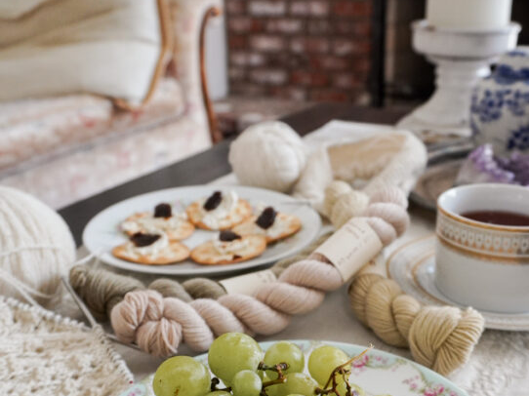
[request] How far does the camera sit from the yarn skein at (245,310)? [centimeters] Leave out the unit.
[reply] 54.0
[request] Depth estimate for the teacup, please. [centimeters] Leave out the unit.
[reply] 55.4
